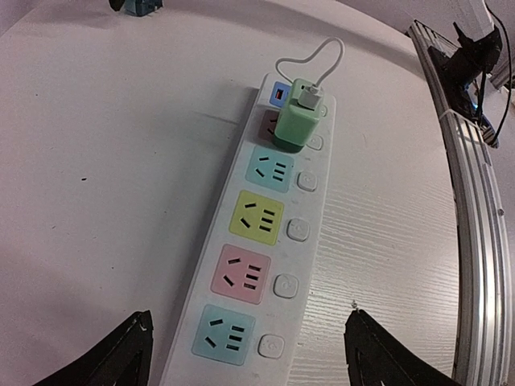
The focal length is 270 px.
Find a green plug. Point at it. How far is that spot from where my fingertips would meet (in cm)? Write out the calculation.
Where the fingertips would meet: at (249, 329), depth ≈ 9.3 cm
Green plug: at (298, 121), depth ≈ 18.7 cm
Forward = object depth - fingertip depth = 18.7 - 9.3 = 9.4 cm
Right of the fingertips ≈ 3.4 cm
Down from the fingertips ≈ -10.0 cm
Total distance = √(forward² + right² + down²) = √(9.4² + 3.4² + (-10.0)²) = 14.1 cm
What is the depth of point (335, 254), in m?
0.22
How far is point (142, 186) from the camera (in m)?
0.21
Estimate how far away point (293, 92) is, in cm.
18.9
